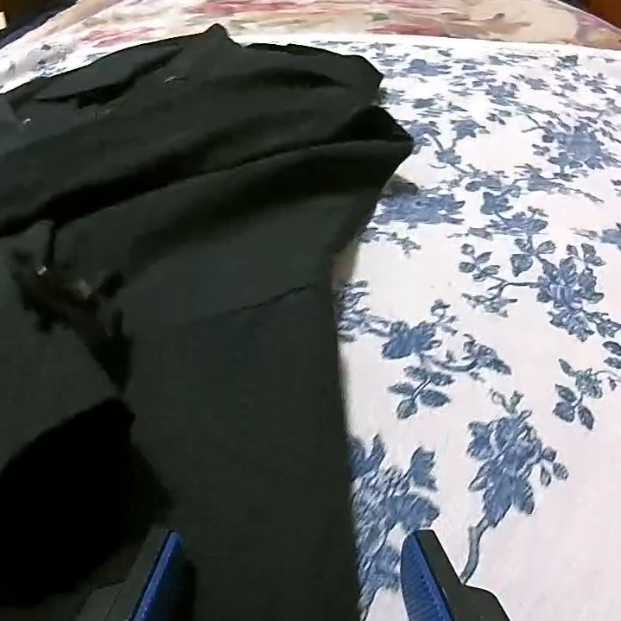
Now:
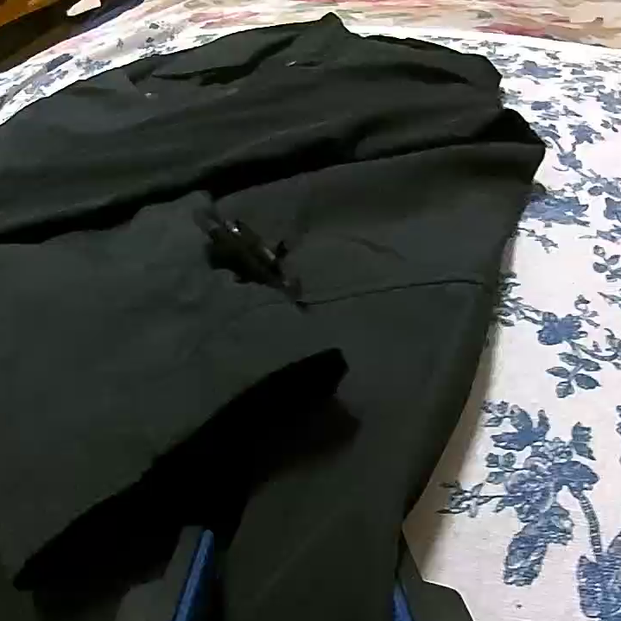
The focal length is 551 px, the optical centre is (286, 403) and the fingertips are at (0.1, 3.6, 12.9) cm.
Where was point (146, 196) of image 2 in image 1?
out of view
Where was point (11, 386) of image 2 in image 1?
out of view
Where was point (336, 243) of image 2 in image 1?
[174, 264]
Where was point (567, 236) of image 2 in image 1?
[433, 236]
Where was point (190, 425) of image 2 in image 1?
out of view
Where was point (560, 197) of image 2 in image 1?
[433, 195]
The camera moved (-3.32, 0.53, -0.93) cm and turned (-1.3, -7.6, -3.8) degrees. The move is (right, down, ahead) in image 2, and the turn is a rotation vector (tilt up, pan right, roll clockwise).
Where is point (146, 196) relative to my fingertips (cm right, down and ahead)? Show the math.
Same point in image 1: out of view, so can't triangulate
Estimated depth ~ 24.3 cm
Right of the camera ~ -6.7 cm
Down from the camera ~ -9.8 cm
From the fingertips = (right, down, depth) - fingertips = (-6.7, -9.8, 24.3) - (0.1, 3.6, 12.9) = (-6.8, -13.4, 11.4) cm
Between the fingers? no
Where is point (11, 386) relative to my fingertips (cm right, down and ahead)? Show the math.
Same point in image 1: out of view, so can't triangulate
Estimated depth ~ 15.8 cm
Right of the camera ~ -8.7 cm
Down from the camera ~ -0.5 cm
From the fingertips = (right, down, depth) - fingertips = (-8.7, -0.5, 15.8) - (0.1, 3.6, 12.9) = (-8.8, -4.1, 2.9) cm
Between the fingers? no
